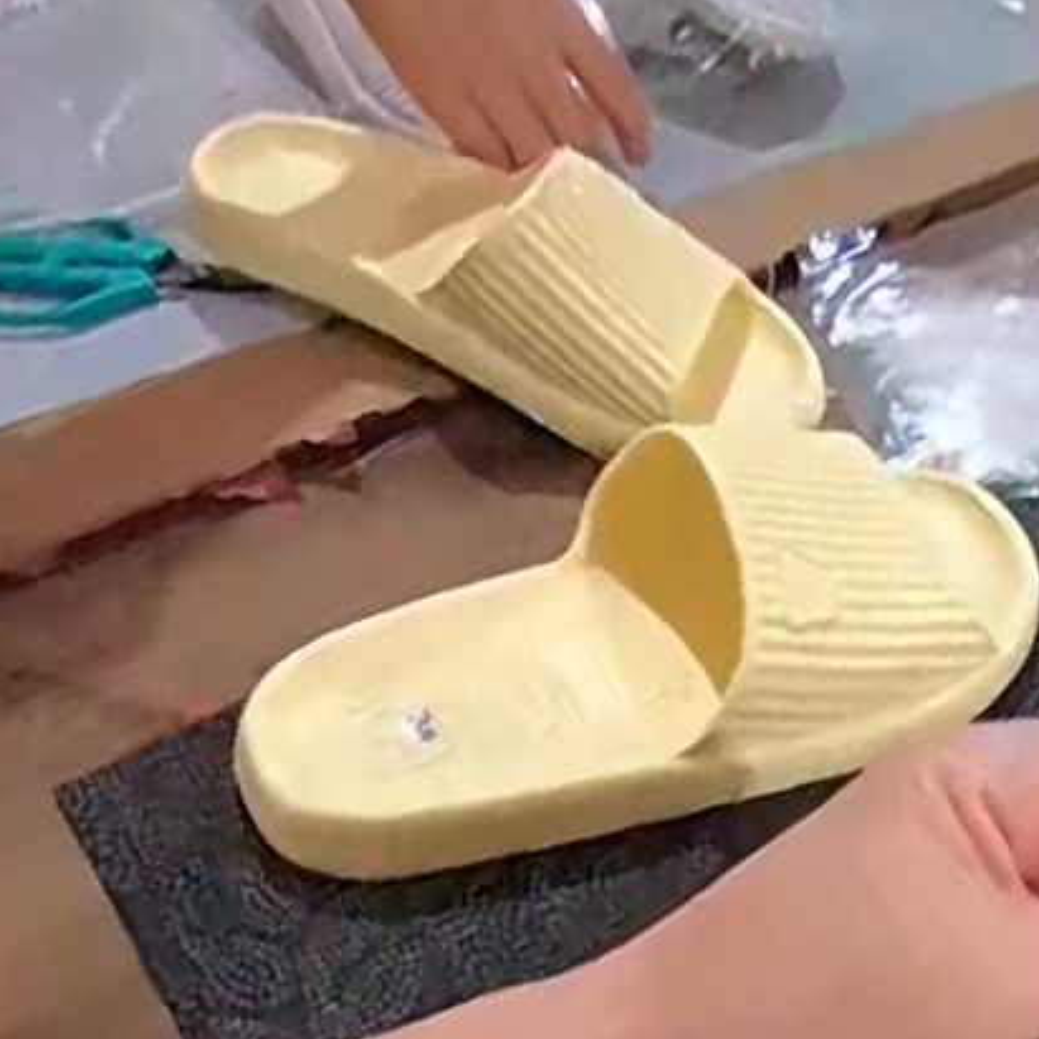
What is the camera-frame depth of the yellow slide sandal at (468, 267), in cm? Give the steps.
Opposite edges: (229, 123), (818, 422)
Physical size parallel to the image plane: about 24.2 cm
Apparent size = sqrt((818 - 229)^2 + (422 - 123)^2) = 661 px
Focal length: about 1450 px
Depth = focal length * physical size / apparent size = 1450 * 24.2 / 661 = 53.1 cm
